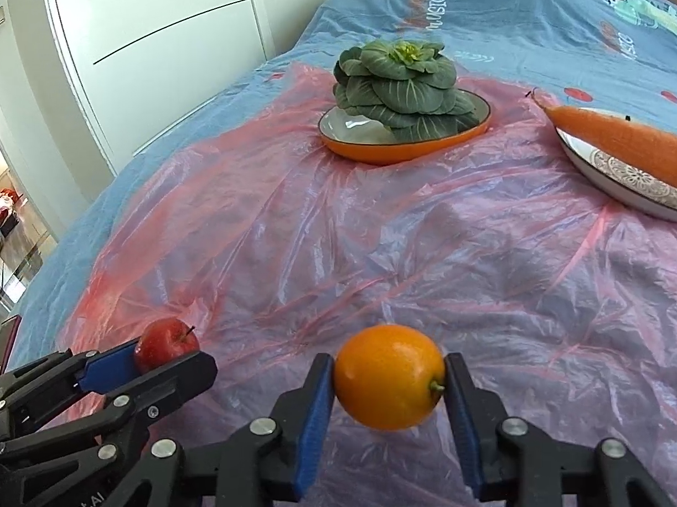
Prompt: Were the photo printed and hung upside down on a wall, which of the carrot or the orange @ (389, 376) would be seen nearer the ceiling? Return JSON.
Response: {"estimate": "the orange"}

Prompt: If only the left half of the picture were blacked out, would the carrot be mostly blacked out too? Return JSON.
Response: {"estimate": "no"}

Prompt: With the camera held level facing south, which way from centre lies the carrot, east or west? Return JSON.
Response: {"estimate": "west"}

